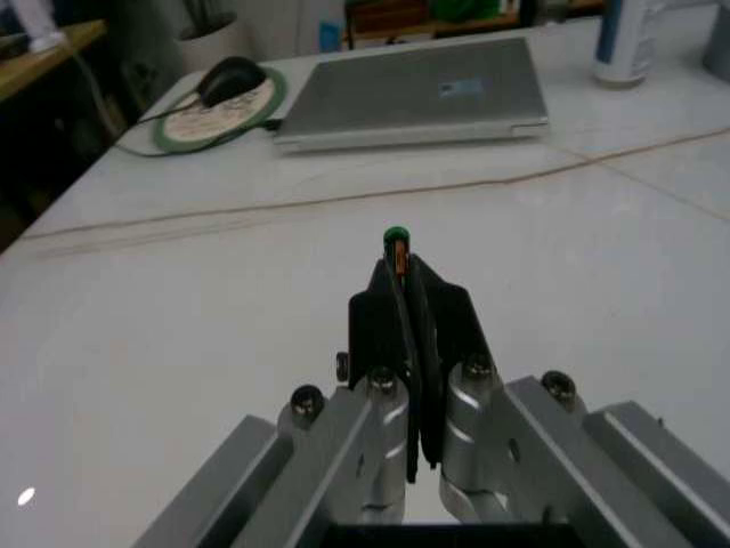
closest between the spot at pixel 99,263 and the mouse at 229,80 ... spot at pixel 99,263
the spot at pixel 149,276 distance from lens (inches) ... 14.0
which nearer the spot at pixel 276,306 or the spot at pixel 341,78 ... spot at pixel 276,306
